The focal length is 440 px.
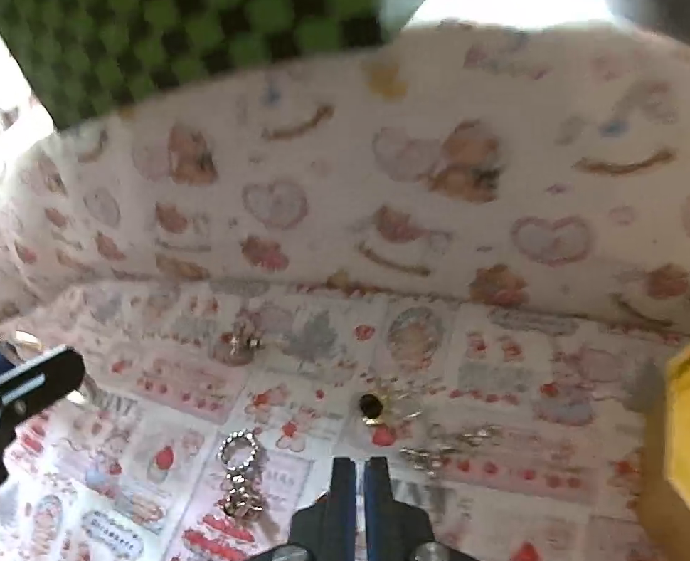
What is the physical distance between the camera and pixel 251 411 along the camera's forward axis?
0.678ft

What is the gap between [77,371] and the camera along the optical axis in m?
0.148

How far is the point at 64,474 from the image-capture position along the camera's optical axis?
0.199m

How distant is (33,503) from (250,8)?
0.916 ft

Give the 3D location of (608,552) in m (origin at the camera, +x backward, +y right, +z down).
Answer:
(-0.120, 0.102, 0.100)

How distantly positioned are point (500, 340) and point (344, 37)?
0.152 meters

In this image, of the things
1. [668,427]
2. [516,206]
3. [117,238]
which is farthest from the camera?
[117,238]

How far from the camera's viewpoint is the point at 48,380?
13.5 cm

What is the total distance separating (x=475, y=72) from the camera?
0.135 meters

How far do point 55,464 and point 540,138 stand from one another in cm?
30.3

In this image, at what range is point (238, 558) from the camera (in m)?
0.154

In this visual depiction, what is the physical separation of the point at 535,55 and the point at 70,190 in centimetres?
28.1

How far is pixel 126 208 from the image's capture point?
250mm

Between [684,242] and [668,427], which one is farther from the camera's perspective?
[684,242]

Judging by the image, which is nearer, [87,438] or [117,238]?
[87,438]

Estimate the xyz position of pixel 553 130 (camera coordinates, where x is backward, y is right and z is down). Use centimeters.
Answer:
(-14.0, 7.4, -5.7)

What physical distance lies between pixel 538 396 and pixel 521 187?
9.2 centimetres

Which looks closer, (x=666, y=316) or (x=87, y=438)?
(x=666, y=316)

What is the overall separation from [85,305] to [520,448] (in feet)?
1.075

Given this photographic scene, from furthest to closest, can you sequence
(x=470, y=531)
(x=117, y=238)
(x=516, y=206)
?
(x=117, y=238) → (x=516, y=206) → (x=470, y=531)

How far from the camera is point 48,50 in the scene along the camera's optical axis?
0.141m

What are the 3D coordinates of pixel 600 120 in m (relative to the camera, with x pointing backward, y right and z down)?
(-0.129, 0.088, -0.061)

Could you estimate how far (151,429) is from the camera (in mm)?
209
